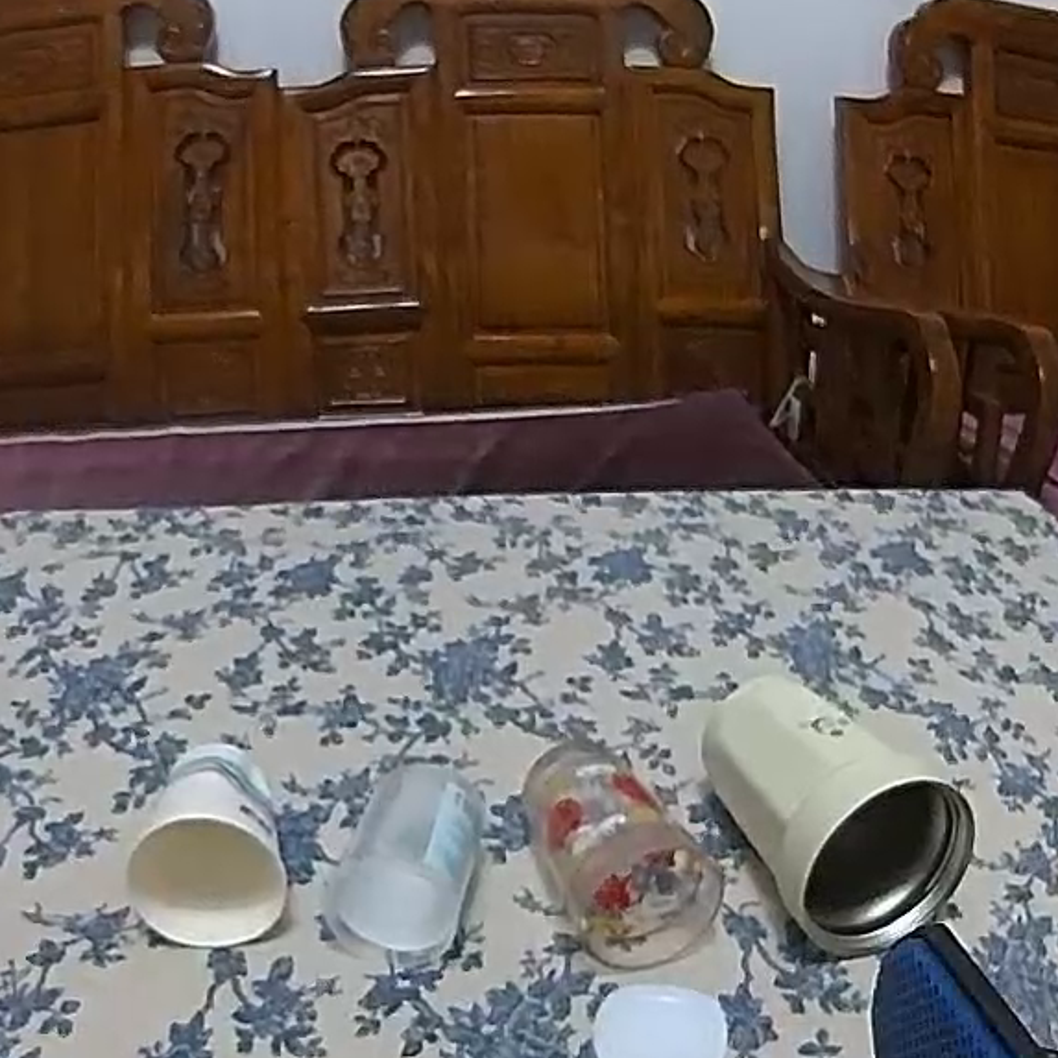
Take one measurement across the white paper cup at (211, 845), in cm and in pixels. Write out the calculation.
Actual span ≈ 6.8 cm
Opposite edges: (126, 856), (278, 837)
Span in the image = √((278 - 126)² + (856 - 837)²) = 153 px
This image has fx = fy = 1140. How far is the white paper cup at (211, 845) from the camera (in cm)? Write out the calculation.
Depth = focal length · actual span / span in the image = 1140 · 6.8 / 153 = 50.7 cm
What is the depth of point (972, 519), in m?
0.913
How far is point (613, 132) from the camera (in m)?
1.491
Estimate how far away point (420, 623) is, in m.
0.768
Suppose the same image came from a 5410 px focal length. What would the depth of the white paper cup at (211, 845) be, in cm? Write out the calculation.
Depth = focal length · actual span / span in the image = 5410 · 6.8 / 153 = 240.4 cm
